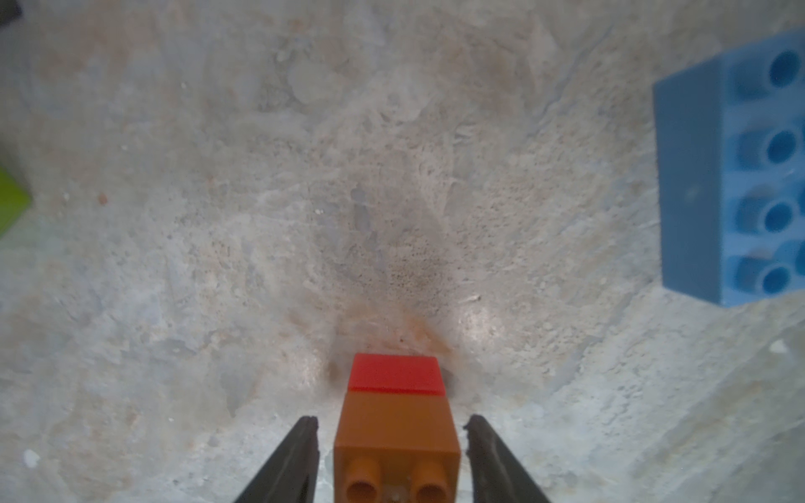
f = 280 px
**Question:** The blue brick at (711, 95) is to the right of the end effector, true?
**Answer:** yes

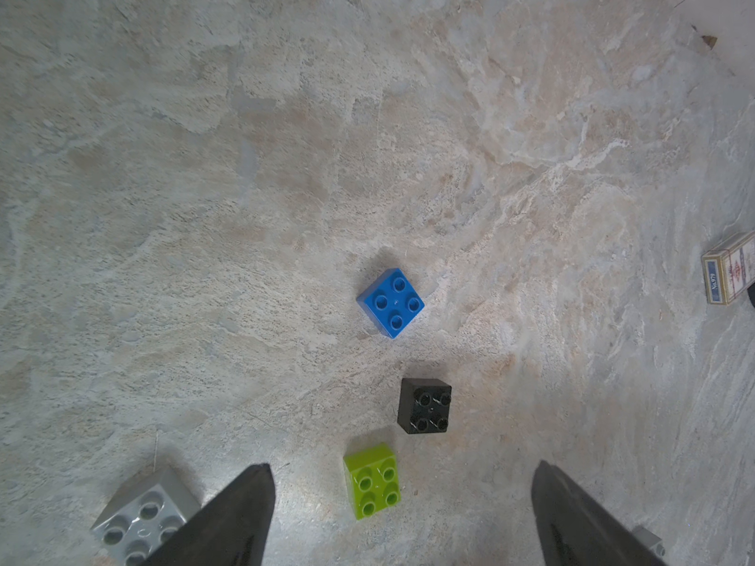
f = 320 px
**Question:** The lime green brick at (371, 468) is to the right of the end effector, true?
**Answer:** no

